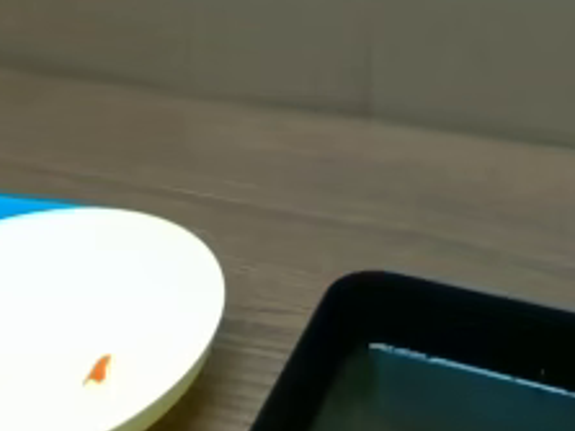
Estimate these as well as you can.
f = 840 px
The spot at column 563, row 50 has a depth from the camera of 57.9 centimeters.
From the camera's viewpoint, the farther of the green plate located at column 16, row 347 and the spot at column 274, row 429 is the green plate located at column 16, row 347.
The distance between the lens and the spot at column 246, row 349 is 40.6 centimeters.
